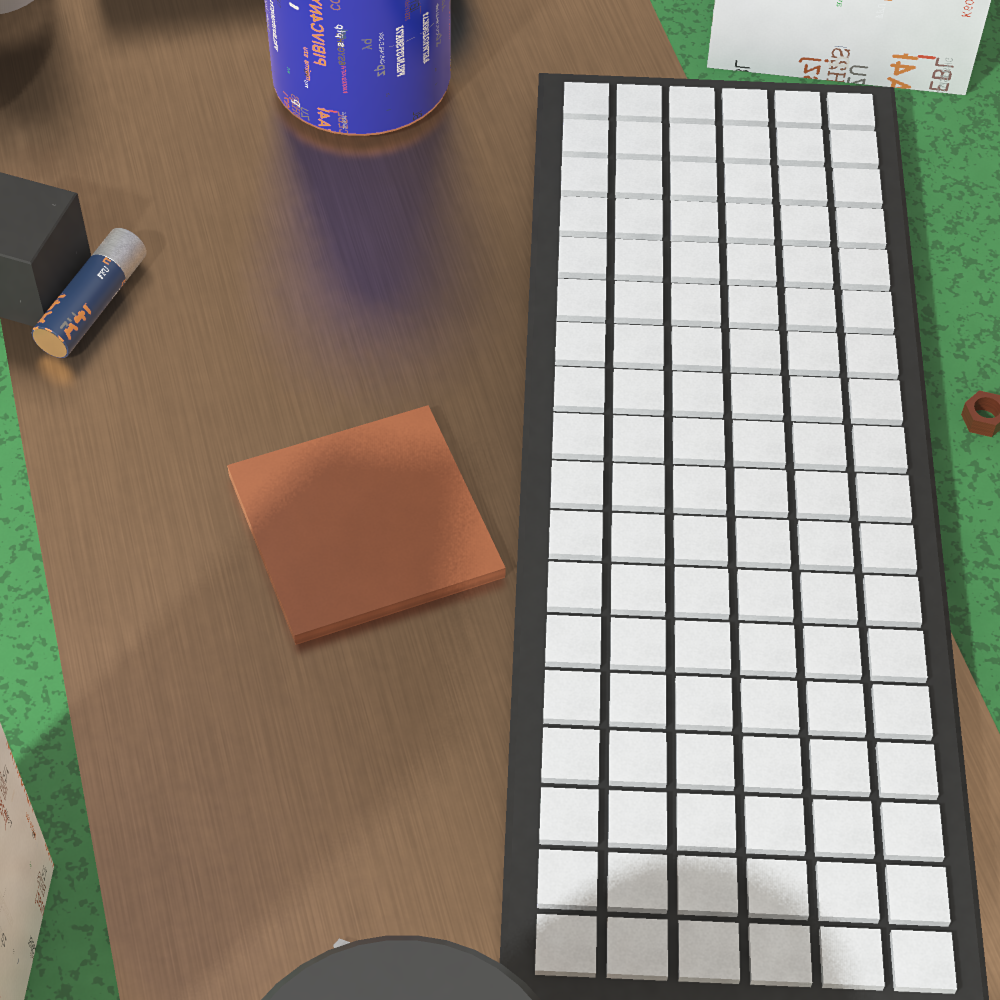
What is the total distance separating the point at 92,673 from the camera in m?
0.604

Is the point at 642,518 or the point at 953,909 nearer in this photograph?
the point at 953,909

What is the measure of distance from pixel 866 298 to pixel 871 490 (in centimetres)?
7.9

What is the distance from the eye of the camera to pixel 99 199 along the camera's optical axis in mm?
717

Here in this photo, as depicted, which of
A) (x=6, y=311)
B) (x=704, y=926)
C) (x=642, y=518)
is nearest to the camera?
(x=704, y=926)

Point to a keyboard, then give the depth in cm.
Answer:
[730,563], 61.3 cm

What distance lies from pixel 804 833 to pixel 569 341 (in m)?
0.187

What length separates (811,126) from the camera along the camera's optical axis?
0.722 metres

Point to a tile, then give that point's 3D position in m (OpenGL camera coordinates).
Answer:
(364, 524), at (-0.042, -0.008, -0.630)

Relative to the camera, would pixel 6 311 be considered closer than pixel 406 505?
No

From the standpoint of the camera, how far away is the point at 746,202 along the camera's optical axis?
0.701 metres

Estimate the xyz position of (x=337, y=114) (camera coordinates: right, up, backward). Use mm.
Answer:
(-58, 138, -724)

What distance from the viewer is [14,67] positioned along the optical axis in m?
0.756

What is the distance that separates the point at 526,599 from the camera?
1.983 feet

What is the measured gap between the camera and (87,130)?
0.737 meters

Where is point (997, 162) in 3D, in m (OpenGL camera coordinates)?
(0.181, 0.123, -0.735)

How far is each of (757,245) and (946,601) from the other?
148 millimetres

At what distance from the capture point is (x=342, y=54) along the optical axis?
2.298ft

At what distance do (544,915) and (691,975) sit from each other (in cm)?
4.2
